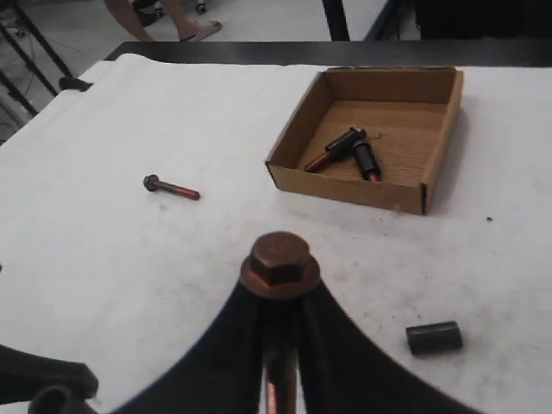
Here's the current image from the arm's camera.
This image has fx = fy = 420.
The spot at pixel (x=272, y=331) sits 10.9 cm from the camera.
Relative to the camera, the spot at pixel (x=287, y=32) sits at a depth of 226.5 cm.
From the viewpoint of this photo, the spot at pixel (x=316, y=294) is 10.1 cm away.
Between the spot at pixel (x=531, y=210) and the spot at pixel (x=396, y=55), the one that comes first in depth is the spot at pixel (x=531, y=210).
